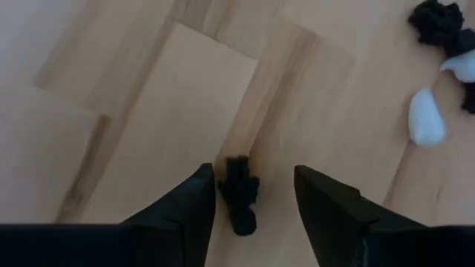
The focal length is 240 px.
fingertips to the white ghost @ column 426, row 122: 0.085 m right, 0.020 m up and 0.020 m forward
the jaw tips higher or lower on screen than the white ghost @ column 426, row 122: lower
